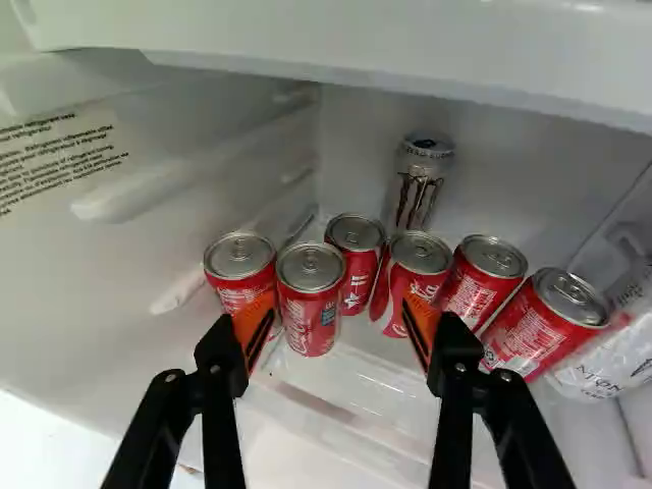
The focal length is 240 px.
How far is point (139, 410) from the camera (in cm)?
9.8
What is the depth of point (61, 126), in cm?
10.1
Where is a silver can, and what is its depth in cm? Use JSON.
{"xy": [424, 155], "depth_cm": 24.7}
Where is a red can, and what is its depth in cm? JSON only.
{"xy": [555, 311], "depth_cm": 17.0}
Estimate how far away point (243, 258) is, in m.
0.186
